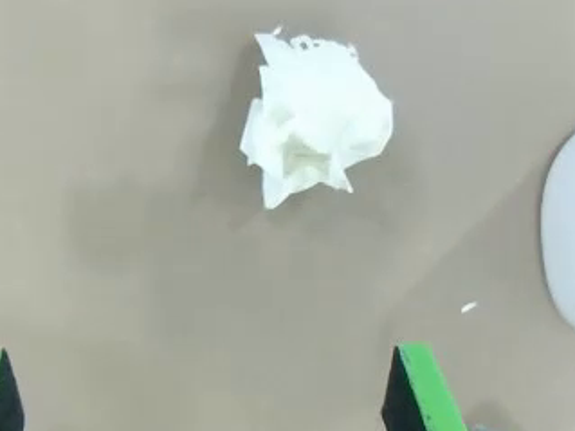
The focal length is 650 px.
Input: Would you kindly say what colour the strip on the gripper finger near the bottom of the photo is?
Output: The strip is bright green.
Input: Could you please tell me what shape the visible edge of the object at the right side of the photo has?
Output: Its visible edge is smoothly curved, like part of a circle or oval.
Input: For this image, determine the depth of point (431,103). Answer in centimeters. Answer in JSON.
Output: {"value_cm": 32.6}
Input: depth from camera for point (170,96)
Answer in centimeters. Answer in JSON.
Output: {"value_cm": 31.6}
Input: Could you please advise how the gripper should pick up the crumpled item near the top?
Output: Pinch it gently around its middle.
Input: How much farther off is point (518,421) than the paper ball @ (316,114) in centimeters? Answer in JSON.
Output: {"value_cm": 6.2}
